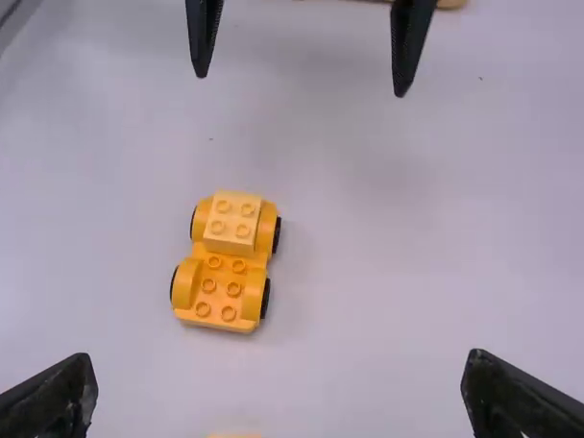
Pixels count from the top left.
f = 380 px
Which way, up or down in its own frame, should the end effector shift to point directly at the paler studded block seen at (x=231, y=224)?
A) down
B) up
A
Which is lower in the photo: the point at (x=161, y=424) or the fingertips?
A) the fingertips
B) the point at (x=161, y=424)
B
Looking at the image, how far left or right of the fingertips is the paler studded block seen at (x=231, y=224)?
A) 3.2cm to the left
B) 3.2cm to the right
A
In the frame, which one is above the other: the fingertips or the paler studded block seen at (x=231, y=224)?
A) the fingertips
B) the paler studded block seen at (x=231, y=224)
B
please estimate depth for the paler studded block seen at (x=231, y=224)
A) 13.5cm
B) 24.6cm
B
